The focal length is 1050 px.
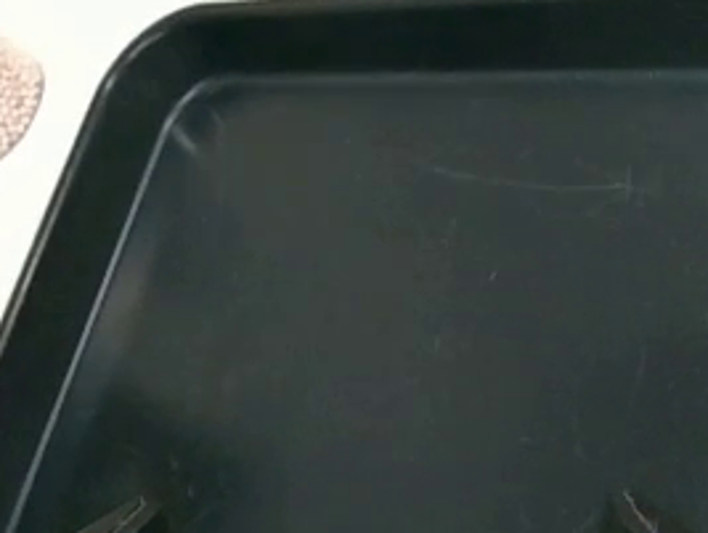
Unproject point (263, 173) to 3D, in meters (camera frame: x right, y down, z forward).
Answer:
(-0.030, -0.031, 0.363)

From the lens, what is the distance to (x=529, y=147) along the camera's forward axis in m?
0.311

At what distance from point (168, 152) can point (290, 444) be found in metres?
0.135

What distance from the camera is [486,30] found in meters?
0.319

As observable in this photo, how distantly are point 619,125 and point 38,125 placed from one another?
0.824 ft

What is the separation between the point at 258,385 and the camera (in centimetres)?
32.4

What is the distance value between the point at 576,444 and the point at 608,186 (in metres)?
0.075

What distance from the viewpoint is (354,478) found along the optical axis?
0.292 m

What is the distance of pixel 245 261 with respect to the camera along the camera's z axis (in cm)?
35.1

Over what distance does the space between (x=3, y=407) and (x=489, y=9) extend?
0.205 metres

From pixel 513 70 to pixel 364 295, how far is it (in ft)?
0.270

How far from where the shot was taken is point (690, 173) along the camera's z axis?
11.02 inches

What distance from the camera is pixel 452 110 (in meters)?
0.333

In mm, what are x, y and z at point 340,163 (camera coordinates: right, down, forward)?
(-4, -33, 347)

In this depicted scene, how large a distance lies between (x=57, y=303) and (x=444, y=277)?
0.145 m

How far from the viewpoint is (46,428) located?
36.3 cm

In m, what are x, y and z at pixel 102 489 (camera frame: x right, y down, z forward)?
(-0.082, 0.073, 0.339)

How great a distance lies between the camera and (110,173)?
1.265ft
